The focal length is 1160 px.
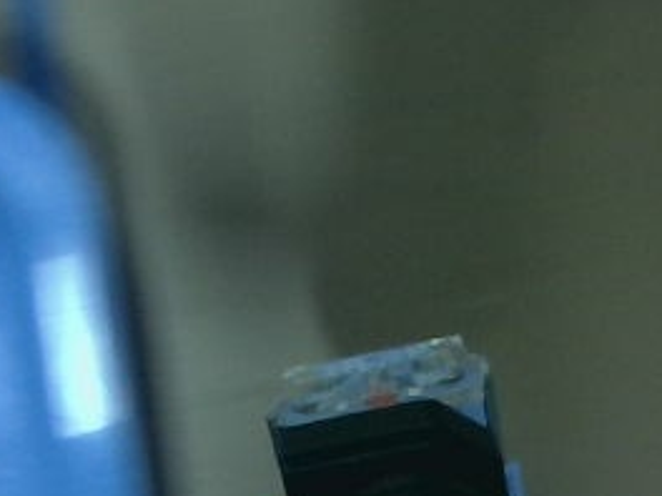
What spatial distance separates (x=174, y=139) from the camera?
10.25 inches

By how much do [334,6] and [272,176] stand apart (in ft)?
0.14

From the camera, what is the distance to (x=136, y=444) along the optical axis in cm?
27.1

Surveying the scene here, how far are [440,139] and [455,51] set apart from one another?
0.81 inches

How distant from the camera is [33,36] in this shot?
0.25 metres

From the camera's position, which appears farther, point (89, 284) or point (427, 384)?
point (89, 284)

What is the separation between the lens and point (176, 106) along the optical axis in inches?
10.20

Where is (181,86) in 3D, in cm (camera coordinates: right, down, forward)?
(-3.3, -3.6, 25.9)

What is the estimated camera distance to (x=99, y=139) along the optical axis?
0.26m

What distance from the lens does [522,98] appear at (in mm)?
271

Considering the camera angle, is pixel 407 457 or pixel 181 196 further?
pixel 181 196

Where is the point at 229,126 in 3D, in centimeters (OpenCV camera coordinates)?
(-2.3, -2.8, 26.2)

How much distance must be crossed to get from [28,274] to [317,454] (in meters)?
0.11

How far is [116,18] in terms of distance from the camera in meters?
0.25

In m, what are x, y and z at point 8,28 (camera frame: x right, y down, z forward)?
(-0.070, -0.048, 0.251)

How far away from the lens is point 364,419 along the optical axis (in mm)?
178

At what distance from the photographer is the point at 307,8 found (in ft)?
0.85

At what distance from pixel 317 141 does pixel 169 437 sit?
0.252 ft

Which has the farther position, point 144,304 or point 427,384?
point 144,304

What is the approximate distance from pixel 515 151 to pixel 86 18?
0.10 meters
